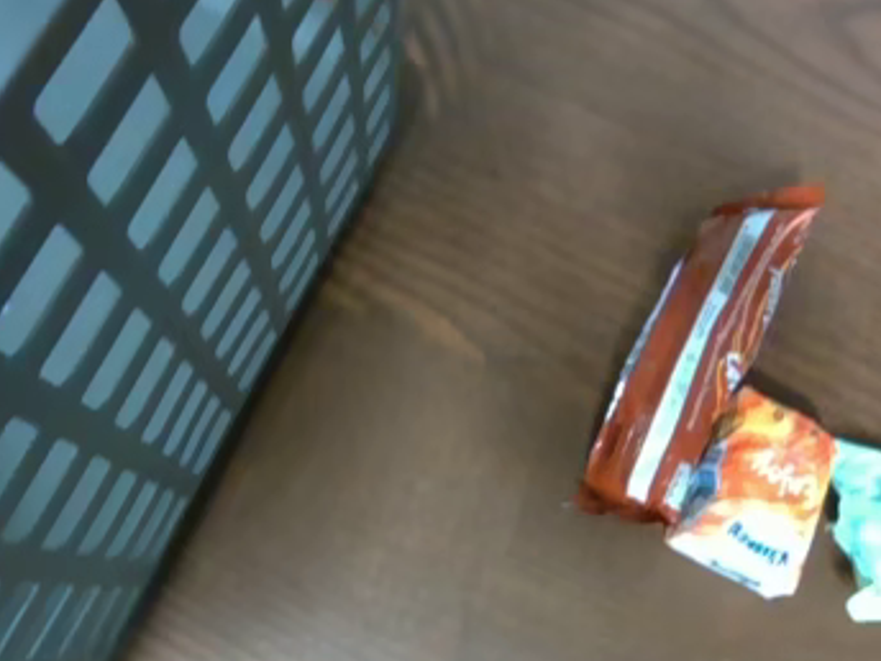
1. Can you tell me whether the orange packet located at (749, 518) or the orange-brown packet located at (692, 354) is the bigger object? Answer in a sentence.
I think the orange-brown packet.
2. Width across the orange-brown packet located at (692, 354), please. Tell me briefly.
4.6 cm wide.
3. Set the gripper width for the orange packet located at (749, 518): how wide is it? Tell me briefly.
Best guess: 5.2 cm.
4. Distance between the orange packet located at (749, 518) and the orange-brown packet located at (692, 354) please
Answer in a sentence.
I get 7.2 cm.
